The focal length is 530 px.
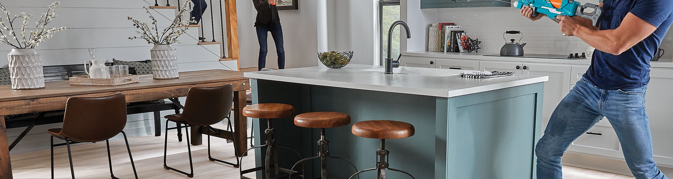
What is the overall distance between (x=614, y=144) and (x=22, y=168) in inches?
175

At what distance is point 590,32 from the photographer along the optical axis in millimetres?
2078

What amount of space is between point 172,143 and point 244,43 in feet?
10.2

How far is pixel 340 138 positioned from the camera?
10.6ft

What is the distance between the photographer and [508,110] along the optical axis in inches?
102

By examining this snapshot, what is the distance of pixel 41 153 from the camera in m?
4.79

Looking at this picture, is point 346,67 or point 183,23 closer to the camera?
point 346,67

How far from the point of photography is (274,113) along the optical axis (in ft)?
9.57

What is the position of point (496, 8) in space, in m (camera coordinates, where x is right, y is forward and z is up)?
(1.48, 4.78, 0.76)

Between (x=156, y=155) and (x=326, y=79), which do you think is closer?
(x=326, y=79)

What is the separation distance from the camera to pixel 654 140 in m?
3.50

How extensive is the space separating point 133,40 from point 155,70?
61.6 inches

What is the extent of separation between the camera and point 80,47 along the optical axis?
17.0 feet

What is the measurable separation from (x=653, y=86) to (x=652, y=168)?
153 centimetres

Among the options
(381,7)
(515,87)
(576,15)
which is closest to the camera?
(576,15)

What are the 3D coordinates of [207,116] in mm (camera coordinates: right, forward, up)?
(-935, 3887, -194)

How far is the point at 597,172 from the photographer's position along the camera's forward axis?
377 cm

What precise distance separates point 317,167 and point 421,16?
2373 mm

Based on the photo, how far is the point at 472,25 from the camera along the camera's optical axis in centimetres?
503

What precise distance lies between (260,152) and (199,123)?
2.47 feet

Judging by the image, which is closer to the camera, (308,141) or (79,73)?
(308,141)

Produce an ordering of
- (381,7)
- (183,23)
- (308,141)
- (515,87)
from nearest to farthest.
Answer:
(515,87)
(308,141)
(183,23)
(381,7)

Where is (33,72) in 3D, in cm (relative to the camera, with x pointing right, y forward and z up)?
(-198, 359, 11)
